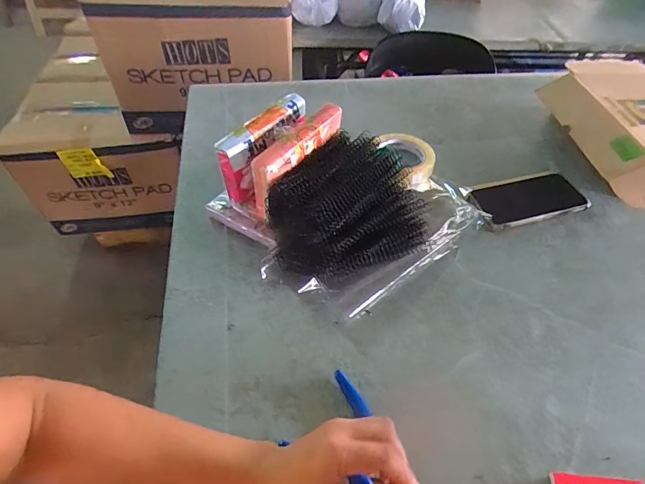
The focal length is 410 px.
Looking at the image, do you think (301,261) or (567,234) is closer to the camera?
(301,261)

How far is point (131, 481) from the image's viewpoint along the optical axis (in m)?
0.324

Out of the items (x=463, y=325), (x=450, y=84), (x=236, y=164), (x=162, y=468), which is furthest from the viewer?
(x=450, y=84)

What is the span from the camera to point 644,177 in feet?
1.883

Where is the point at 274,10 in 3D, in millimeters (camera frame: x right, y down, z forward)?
(-136, -677, 1221)

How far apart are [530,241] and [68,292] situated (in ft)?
5.689

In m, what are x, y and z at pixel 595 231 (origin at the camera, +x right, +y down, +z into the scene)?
(0.397, -0.015, 0.564)

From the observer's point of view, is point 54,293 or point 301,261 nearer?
point 301,261

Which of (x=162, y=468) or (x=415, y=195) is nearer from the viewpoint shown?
(x=162, y=468)

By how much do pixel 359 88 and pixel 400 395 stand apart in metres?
0.659

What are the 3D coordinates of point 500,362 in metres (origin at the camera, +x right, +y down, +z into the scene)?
(0.191, 0.129, 0.424)

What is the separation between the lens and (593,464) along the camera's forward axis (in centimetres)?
36.0

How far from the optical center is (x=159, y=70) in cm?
123.2

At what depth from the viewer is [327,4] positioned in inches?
53.96

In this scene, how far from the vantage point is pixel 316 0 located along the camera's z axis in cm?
140.2

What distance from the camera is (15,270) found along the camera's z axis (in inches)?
69.07

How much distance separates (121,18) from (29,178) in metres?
0.653

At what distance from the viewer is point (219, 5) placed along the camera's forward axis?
123.4 centimetres

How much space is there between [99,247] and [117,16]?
2.931 ft

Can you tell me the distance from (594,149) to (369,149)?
38.7 cm

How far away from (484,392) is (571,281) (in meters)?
0.210

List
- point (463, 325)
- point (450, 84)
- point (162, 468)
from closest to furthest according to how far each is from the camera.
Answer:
1. point (162, 468)
2. point (463, 325)
3. point (450, 84)

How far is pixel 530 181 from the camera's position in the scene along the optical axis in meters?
0.613
